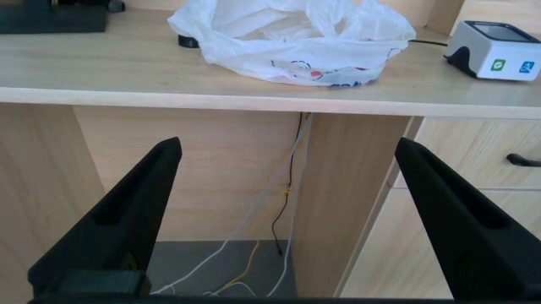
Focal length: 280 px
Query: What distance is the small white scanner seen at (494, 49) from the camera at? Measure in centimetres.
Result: 41.1 centimetres
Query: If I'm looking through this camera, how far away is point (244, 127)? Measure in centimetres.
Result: 89.6 centimetres
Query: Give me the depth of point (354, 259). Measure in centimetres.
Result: 56.5 centimetres
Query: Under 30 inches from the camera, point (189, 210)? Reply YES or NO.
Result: NO
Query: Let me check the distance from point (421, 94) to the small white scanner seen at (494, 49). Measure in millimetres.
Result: 151 millimetres
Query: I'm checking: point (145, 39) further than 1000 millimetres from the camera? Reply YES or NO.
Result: NO
